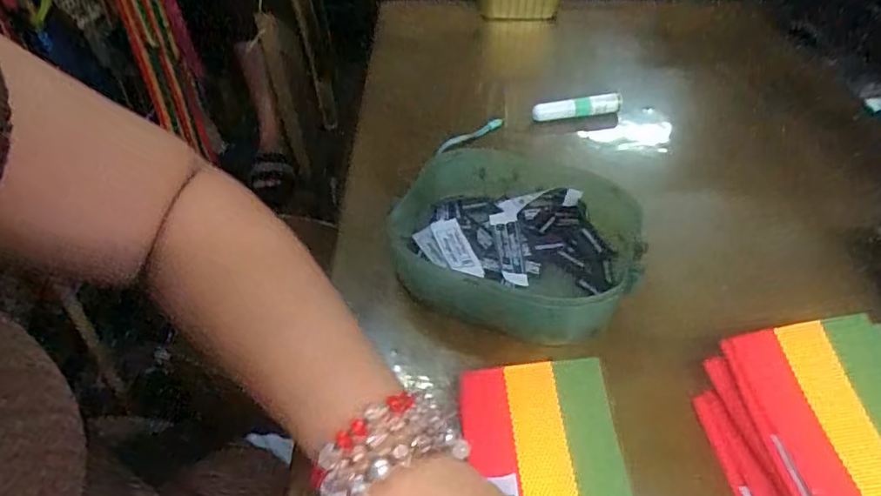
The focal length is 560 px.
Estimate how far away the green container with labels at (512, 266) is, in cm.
40.2
